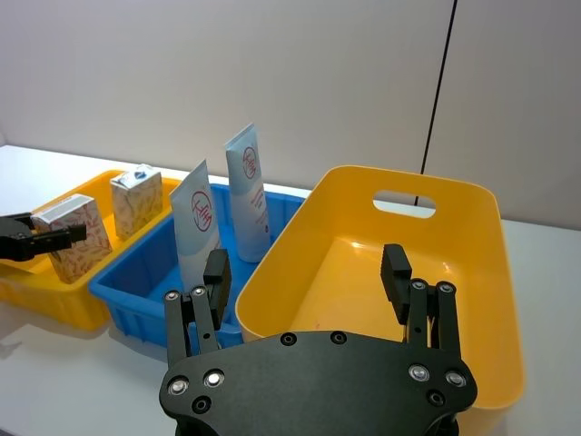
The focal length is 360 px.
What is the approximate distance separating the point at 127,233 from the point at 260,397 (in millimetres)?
440

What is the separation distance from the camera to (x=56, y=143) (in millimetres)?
781

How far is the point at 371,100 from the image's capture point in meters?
0.535

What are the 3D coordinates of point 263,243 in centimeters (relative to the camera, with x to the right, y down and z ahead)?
(-3.6, 3.5, 45.1)

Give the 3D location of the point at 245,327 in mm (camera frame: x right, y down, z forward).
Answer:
(-32, 77, 247)

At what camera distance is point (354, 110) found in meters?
0.552

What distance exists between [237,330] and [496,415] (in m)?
0.192

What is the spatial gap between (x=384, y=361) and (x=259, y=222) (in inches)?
12.95

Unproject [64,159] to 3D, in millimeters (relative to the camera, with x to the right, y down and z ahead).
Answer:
(-486, -122, 756)

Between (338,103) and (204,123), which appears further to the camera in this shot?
(204,123)

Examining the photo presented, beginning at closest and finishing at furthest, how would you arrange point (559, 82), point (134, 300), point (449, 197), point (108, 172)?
point (134, 300) → point (449, 197) → point (559, 82) → point (108, 172)

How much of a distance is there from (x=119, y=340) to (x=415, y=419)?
1.177 feet

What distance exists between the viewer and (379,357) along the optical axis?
11.3 cm

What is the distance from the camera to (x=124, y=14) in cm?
58.1

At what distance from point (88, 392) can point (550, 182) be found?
63.8 cm

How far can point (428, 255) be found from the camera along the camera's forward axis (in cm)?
45.3

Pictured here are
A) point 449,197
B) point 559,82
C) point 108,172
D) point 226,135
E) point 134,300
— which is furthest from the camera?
point 226,135

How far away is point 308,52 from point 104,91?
407 mm

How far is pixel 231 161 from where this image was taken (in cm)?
37.4

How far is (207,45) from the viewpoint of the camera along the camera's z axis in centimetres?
56.7

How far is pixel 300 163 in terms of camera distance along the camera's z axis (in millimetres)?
634

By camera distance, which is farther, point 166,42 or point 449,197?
point 166,42

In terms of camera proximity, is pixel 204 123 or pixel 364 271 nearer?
pixel 364 271
